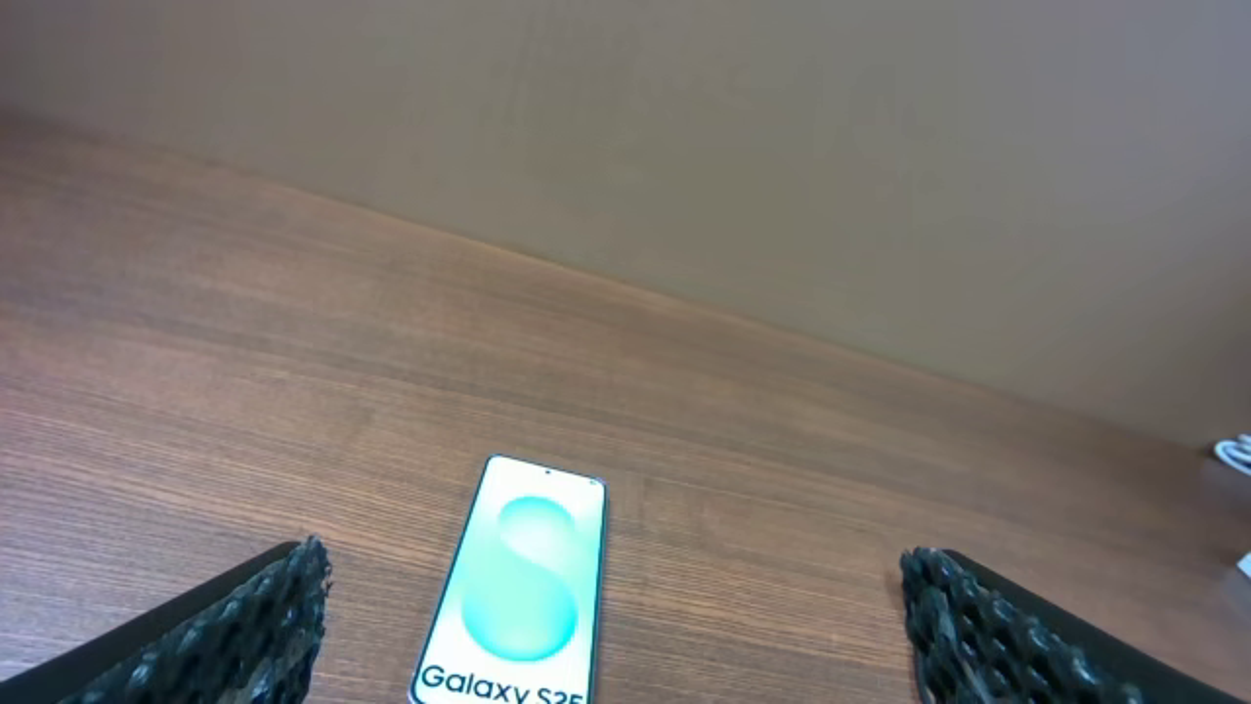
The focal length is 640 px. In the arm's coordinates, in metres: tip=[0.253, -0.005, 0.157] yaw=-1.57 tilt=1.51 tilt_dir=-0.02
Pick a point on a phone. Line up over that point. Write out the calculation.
Phone: at (511, 644)
Spot straight below the gripper: below the image
Error right in the image ≈ 0.003 m
Error up in the image ≈ 0.101 m
Image right, in the arm's axes = (cos(yaw), sin(yaw)) = (cos(-1.57), sin(-1.57)) = (0.001, -1.000)
Image up, in the arm's axes = (-sin(yaw), cos(yaw)) = (1.000, 0.001)
Move = error right × image right + error up × image up = 0.003 × (0.001, -1.000) + 0.101 × (1.000, 0.001) = (0.101, -0.003) m
New position = tip + move = (0.253, -0.005) + (0.101, -0.003) = (0.354, -0.008) m
Length of the move = √(0.101² + (-0.003)²) = 0.101 m
Lined up to begin with (within 0.02 m)? 0.101 ≥ 0.02, so no
